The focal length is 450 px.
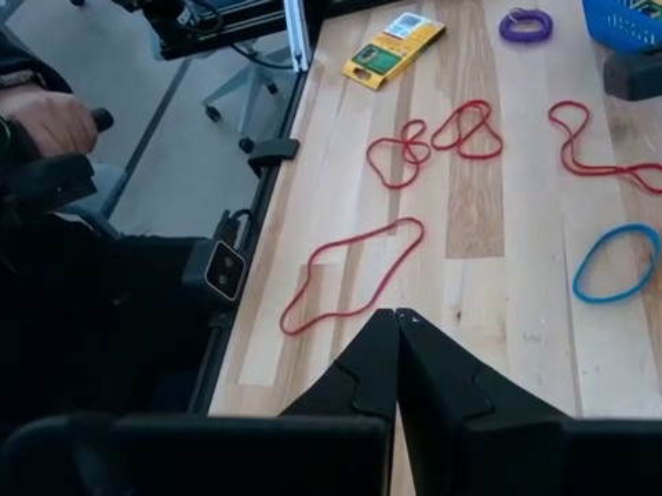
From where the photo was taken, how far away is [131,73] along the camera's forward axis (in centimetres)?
283.7

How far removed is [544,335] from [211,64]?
2607 millimetres

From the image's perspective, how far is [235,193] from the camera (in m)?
1.826

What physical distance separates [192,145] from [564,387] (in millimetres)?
2122

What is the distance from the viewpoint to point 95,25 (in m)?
3.484

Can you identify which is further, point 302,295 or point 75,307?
point 75,307

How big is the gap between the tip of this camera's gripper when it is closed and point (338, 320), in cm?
26.3

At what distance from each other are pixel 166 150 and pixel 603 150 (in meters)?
2.159

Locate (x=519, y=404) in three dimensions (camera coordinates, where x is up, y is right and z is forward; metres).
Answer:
(-0.021, 0.026, 0.059)

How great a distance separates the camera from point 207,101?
2194mm

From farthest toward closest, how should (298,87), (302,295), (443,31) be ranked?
(298,87)
(443,31)
(302,295)

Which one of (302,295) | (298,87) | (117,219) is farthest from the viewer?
(117,219)

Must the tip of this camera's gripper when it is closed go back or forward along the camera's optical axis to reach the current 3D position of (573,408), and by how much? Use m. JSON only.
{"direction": "forward", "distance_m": 0.163}

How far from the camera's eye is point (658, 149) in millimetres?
341

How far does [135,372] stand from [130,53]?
294.4 cm

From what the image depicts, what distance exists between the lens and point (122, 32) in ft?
10.680

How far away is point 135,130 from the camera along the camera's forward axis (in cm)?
243.7

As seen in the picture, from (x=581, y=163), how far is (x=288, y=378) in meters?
0.298

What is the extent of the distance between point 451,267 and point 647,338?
139 millimetres

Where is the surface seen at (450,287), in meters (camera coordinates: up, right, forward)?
(-0.031, 0.094, 0.346)

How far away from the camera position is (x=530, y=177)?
0.372 m

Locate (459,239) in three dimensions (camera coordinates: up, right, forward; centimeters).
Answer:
(0.7, 10.7, 36.6)

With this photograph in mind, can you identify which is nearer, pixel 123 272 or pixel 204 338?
pixel 204 338

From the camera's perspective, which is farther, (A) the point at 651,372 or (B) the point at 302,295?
(B) the point at 302,295

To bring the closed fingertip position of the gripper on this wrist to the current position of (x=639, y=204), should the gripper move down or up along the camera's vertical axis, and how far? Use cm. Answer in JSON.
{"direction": "up", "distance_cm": 5.2}

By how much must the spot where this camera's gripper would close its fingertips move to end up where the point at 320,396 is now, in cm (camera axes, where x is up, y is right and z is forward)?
(-0.1, -1.7, -4.6)

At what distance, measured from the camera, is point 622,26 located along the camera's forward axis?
37.9cm
